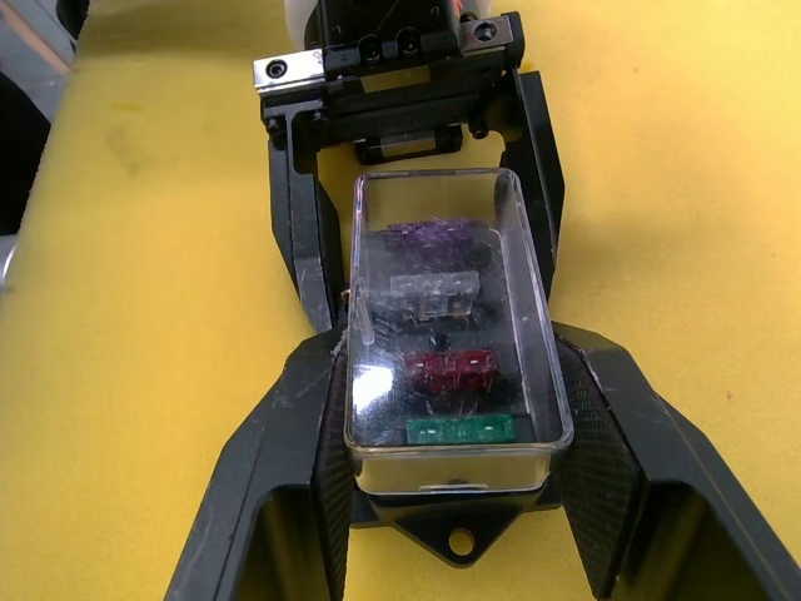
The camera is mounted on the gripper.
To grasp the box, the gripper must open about 3.7 cm.
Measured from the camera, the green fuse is 7.8 cm away.
